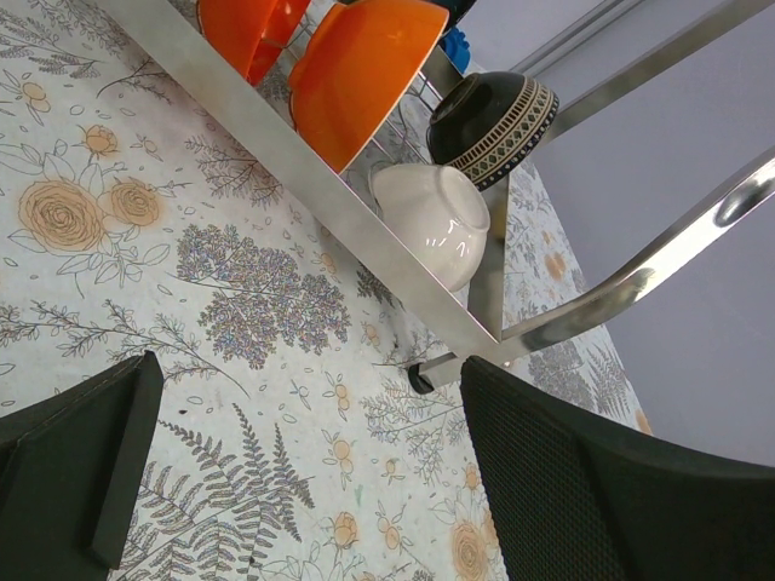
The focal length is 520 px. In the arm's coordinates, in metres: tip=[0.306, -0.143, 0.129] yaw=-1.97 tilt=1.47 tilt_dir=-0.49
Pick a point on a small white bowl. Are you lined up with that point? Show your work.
Small white bowl: at (426, 194)
Where the gripper would land if lowered vertically: (129, 450)
Offset right in the picture ≈ 0.128 m
Offset up in the picture ≈ 0.169 m
Picture right, in the arm's axes = (cos(yaw), sin(yaw)) = (cos(-1.97), sin(-1.97)) = (-0.389, -0.921)
Picture up, in the arm's axes = (-sin(yaw), cos(yaw)) = (0.921, -0.389)
Move = offset right × picture right + offset up × picture up = 0.128 × (-0.389, -0.921) + 0.169 × (0.921, -0.389) = (0.106, -0.184) m
New position = tip + move = (0.306, -0.143) + (0.106, -0.184) = (0.412, -0.327) m
Length of the move = √(0.106² + (-0.184)²) = 0.212 m
Lined up (within 0.02 m)? 0.212 ≥ 0.02, so no
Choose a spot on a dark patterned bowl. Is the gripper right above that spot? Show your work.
Dark patterned bowl: at (491, 120)
Where the gripper would land if lowered vertically: (129, 450)
Offset right in the picture ≈ 0.184 m
Offset up in the picture ≈ 0.258 m
Picture right, in the arm's axes = (cos(yaw), sin(yaw)) = (cos(-1.97), sin(-1.97)) = (-0.389, -0.921)
Picture up, in the arm's axes = (-sin(yaw), cos(yaw)) = (0.921, -0.389)
Move = offset right × picture right + offset up × picture up = 0.184 × (-0.389, -0.921) + 0.258 × (0.921, -0.389) = (0.166, -0.270) m
New position = tip + move = (0.306, -0.143) + (0.166, -0.270) = (0.472, -0.413) m
Length of the move = √(0.166² + (-0.270)²) = 0.317 m
Lined up (within 0.02 m)? 0.317 ≥ 0.02, so no
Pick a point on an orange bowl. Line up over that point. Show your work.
Orange bowl: at (377, 35)
Where the gripper would land if lowered vertically: (129, 450)
Offset right in the picture ≈ 0.040 m
Offset up in the picture ≈ 0.198 m
Picture right, in the arm's axes = (cos(yaw), sin(yaw)) = (cos(-1.97), sin(-1.97)) = (-0.389, -0.921)
Picture up, in the arm's axes = (-sin(yaw), cos(yaw)) = (0.921, -0.389)
Move = offset right × picture right + offset up × picture up = 0.040 × (-0.389, -0.921) + 0.198 × (0.921, -0.389) = (0.167, -0.114) m
New position = tip + move = (0.306, -0.143) + (0.167, -0.114) = (0.473, -0.257) m
Length of the move = √(0.167² + (-0.114)²) = 0.202 m
Lined up to begin with (within 0.02 m)? 0.202 ≥ 0.02, so no
